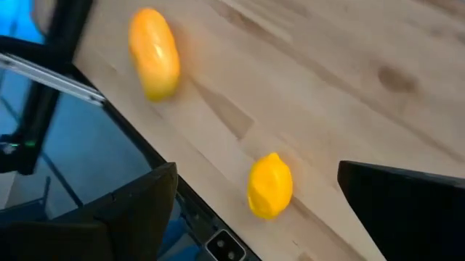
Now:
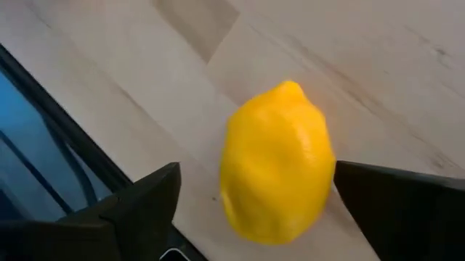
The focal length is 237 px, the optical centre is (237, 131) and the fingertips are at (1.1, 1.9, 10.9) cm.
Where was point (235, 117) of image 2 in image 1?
[253, 166]
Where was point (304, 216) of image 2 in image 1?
[281, 204]
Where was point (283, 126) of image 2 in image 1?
[269, 171]
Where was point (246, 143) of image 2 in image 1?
[258, 178]
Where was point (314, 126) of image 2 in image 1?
[282, 171]
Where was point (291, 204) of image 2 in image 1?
[275, 200]
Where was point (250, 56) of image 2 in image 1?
[259, 140]
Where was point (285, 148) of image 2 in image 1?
[272, 180]
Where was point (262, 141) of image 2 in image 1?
[264, 177]
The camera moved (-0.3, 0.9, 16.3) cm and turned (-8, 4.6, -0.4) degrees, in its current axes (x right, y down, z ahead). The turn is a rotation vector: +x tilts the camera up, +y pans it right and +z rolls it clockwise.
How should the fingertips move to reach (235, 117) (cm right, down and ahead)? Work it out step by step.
Same point in image 1: (253, 166)
Lens distortion: small
With the camera's turn undone = (253, 166) rotated by (8, -4.6, 0.4) degrees = (234, 133)
Disparity in y = 133 − 117 = 16 px
Pixels from centre = 133 − 131 = 2 px
Depth = (focal length × move down − pixels from centre × move ahead) / disparity = (237 × 0.9 − 2 × 16.3) / 16 = (213.3 − 32.6) / 16 = 180.7 / 16 = 11.3 cm
Right of the camera = (x − centre x) × depth / focal length = (235 − 237) × 11.3 / 237 = -0.1 cm
Down from the camera = (y − centre y) × depth / focal length = (117 − 131) × 11.3 / 237 = -0.7 cm
Offset = (right, down, depth) − fingertips = (-0.1, -0.7, 11.3) − (1.1, 1.9, 10.9) = (-1.2, -2.6, 0.4) cm
If I closed now, would that point be between the fingertips? no
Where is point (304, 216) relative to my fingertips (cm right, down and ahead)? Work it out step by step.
Same point in image 1: (281, 204)
Lens distortion: small
With the camera's turn undone = (281, 204) rotated by (8, -4.6, 0.4) degrees = (260, 169)
Disparity in y = 169 − 216 = -47 px
Pixels from centre = 169 − 131 = 38 px
Depth = (focal length × move down − pixels from centre × move ahead) / disparity = (237 × 0.9 − 38 × 16.3) / (-47) = (213.3 − 619.4) / (-47) = -406.1 / (-47) = 8.6 cm
Right of the camera = (x − centre x) × depth / focal length = (304 − 237) × 8.6 / 237 = 2.4 cm
Down from the camera = (y − centre y) × depth / focal length = (216 − 131) × 8.6 / 237 = 3.1 cm
Offset = (right, down, depth) − fingertips = (2.4, 3.1, 8.6) − (1.1, 1.9, 10.9) = (1.3, 1.2, -2.3) cm
If I closed now, would that point be between the fingertips? maybe
